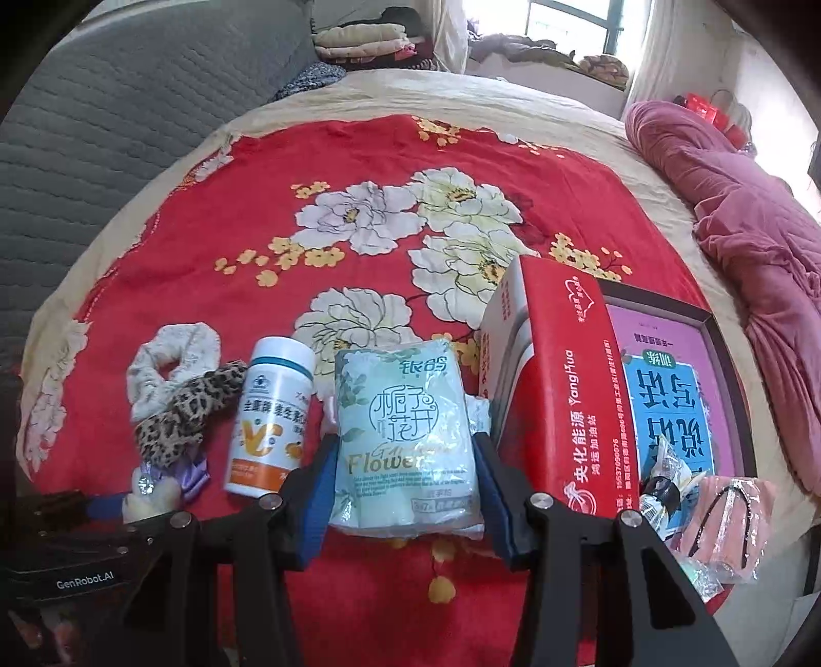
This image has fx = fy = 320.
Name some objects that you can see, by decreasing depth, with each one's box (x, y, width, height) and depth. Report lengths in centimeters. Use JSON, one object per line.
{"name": "white fluffy scrunchie", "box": [126, 322, 94, 102], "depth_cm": 22.6}
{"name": "white vitamin bottle", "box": [224, 337, 92, 161], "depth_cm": 17.0}
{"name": "leopard print scrunchie", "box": [135, 361, 112, 106], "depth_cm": 16.9}
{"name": "red tissue box", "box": [479, 256, 160, 262], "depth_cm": 14.5}

